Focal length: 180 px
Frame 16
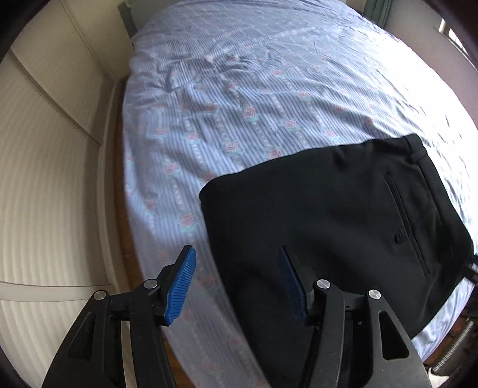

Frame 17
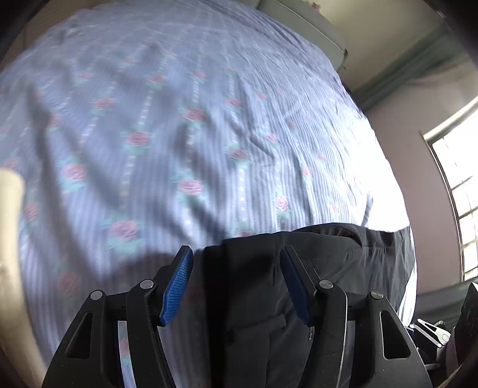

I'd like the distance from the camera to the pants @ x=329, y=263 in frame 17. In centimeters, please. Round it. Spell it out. seventeen centimetres
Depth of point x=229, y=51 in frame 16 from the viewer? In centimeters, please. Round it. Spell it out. thirty-two centimetres
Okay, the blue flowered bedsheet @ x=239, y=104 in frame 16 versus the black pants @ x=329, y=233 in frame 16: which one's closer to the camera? the black pants
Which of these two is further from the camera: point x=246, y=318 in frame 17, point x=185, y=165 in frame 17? point x=185, y=165 in frame 17
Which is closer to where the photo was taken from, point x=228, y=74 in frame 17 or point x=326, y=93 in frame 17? point x=228, y=74 in frame 17
